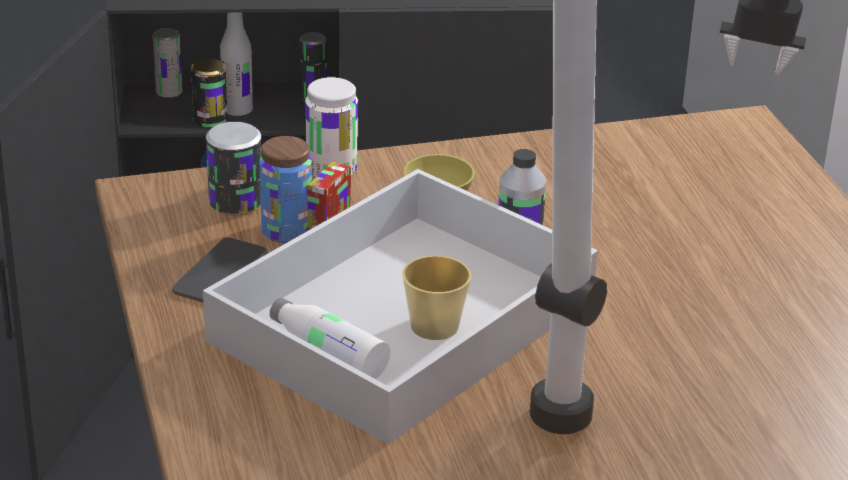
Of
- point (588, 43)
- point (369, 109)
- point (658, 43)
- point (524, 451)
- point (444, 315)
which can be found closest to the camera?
point (588, 43)

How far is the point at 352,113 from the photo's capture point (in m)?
2.504

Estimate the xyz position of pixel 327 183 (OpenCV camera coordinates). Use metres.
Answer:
(-0.127, -0.075, 2.377)

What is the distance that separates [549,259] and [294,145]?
367 millimetres

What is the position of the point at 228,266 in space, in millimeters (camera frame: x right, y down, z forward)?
(-255, 35, 2344)

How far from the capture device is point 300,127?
3.515 meters

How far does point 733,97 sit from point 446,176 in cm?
204.4

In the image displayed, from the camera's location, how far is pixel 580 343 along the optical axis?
2032 mm

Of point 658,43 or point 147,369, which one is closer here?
point 147,369

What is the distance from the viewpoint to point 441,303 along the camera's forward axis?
7.172 ft

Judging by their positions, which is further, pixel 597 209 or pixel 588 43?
pixel 597 209

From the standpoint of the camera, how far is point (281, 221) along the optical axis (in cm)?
238.6

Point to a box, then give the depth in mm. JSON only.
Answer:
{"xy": [329, 194], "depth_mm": 2377}

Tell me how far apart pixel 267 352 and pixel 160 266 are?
28.5cm

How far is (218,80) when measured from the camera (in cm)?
345.0

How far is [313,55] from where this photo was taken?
11.623 ft

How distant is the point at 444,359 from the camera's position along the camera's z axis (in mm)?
2084

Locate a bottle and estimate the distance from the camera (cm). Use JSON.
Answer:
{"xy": [333, 336], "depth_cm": 215.1}

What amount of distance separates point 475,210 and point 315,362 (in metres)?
0.400
